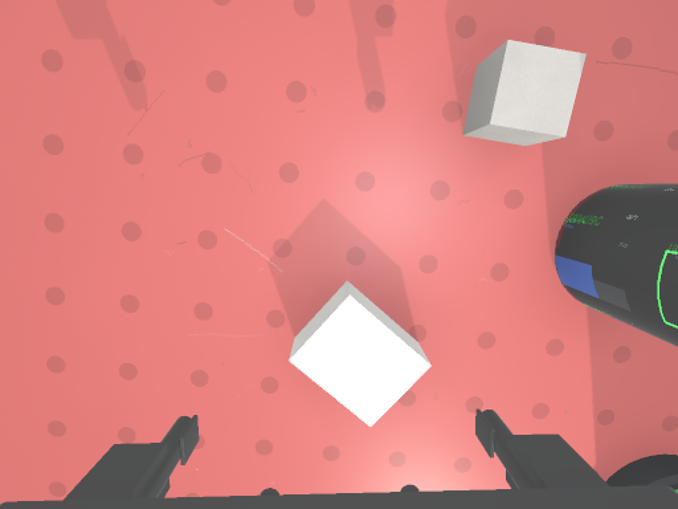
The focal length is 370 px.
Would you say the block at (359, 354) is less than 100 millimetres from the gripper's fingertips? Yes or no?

Yes

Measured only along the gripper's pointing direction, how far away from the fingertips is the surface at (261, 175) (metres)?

0.081

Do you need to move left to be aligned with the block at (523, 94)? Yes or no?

No

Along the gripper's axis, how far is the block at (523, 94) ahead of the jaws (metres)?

0.043

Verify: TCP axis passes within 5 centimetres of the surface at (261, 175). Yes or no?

No

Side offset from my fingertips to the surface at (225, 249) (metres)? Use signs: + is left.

+0.064

